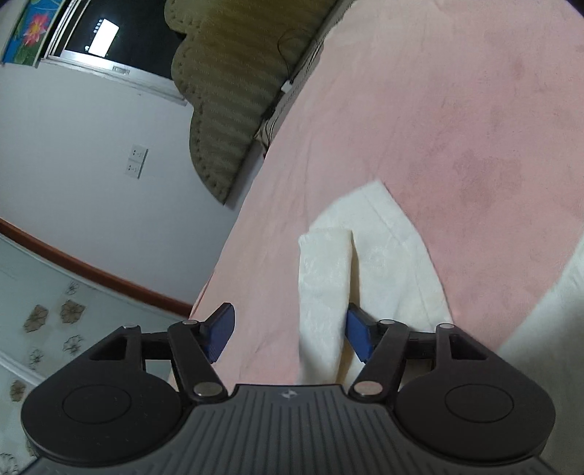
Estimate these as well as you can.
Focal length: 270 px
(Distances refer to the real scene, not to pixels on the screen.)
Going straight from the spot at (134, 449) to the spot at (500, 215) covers 16.2 cm.
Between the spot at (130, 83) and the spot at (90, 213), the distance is 74.0 cm.
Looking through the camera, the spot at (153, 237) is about 133.0 cm away.
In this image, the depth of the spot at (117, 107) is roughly 104.2 cm.
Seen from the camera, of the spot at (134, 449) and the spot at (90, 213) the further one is the spot at (90, 213).
